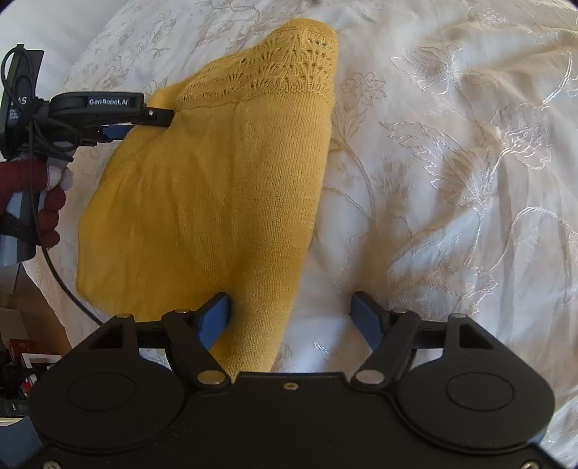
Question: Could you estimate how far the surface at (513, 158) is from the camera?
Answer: about 10.8 cm

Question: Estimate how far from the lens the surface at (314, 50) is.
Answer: about 13.7 cm

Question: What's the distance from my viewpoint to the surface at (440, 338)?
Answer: about 7.8 cm

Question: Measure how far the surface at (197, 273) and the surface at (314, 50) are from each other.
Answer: about 15.3 cm

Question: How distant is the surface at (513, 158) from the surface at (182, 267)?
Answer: about 20.5 cm

